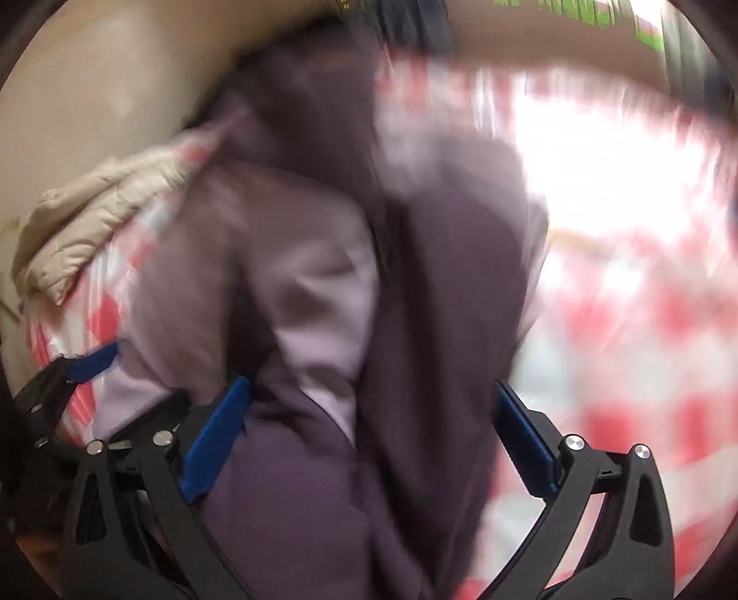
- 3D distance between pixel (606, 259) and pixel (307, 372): 11 in
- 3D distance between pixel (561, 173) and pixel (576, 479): 16 in
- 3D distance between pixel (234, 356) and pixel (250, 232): 2 in
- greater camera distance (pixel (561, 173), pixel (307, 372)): pixel (561, 173)
